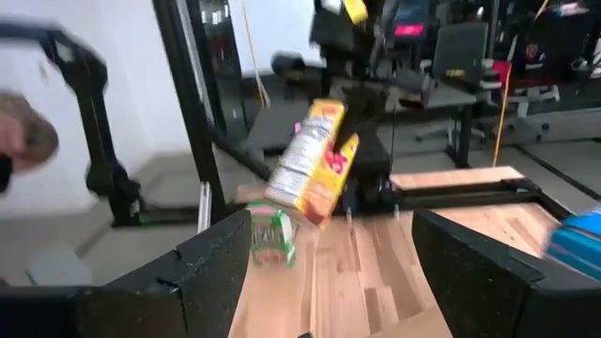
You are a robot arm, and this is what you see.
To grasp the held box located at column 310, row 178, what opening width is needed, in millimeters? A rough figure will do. 72
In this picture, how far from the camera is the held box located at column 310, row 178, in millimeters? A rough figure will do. 304
